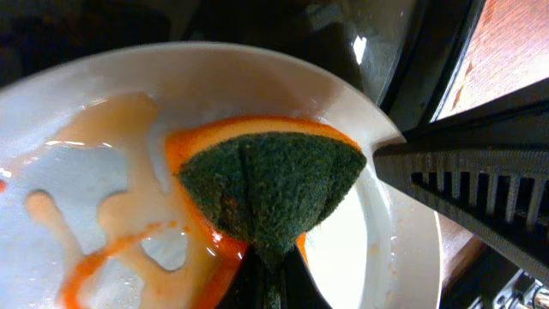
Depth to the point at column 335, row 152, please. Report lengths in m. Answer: 0.08 m
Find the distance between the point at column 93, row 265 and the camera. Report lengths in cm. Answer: 9 cm
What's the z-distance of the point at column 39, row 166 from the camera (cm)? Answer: 8 cm
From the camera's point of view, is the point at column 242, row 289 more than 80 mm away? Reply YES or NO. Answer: NO
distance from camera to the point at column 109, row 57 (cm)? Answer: 7 cm
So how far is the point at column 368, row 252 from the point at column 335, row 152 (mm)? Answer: 102 mm
